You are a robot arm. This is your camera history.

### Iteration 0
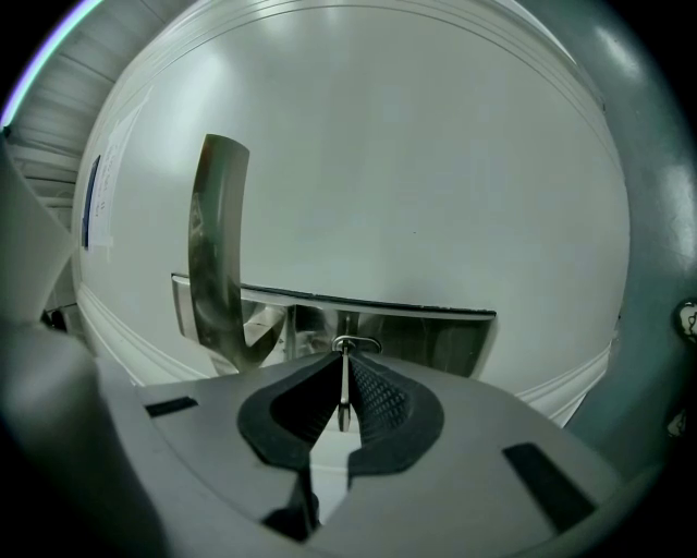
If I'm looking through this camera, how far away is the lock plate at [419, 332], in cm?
11.7 cm
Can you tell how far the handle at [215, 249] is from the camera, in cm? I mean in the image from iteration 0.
6.1 cm

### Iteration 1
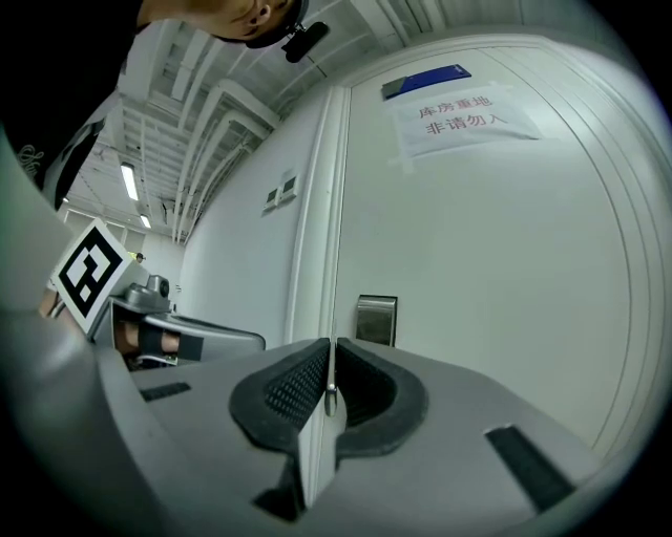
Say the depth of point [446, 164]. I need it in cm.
23.0 cm
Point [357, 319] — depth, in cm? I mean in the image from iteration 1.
27.6 cm
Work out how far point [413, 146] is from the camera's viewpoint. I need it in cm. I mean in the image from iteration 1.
27.6 cm
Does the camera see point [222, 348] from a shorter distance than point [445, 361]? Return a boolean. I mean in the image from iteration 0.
True
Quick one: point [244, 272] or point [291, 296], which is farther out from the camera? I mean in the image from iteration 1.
Point [244, 272]
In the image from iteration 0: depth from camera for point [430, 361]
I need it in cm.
12.2 cm
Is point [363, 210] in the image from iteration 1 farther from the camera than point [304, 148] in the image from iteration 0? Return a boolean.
True
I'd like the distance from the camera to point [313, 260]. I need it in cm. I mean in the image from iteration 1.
35.4 cm
